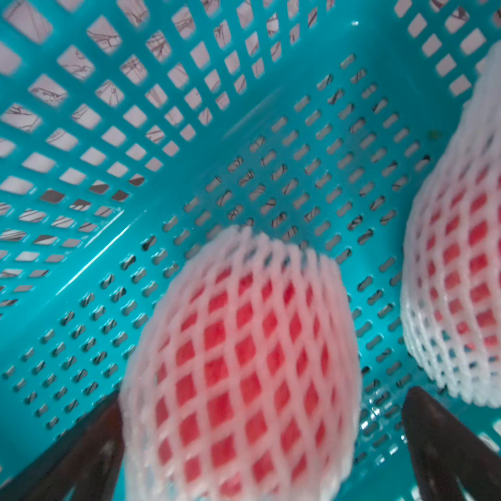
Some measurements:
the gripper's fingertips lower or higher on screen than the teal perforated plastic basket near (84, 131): lower
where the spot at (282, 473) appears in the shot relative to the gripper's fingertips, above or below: below
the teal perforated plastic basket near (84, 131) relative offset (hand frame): 0.06 m to the left / 0.08 m up / 0.04 m forward
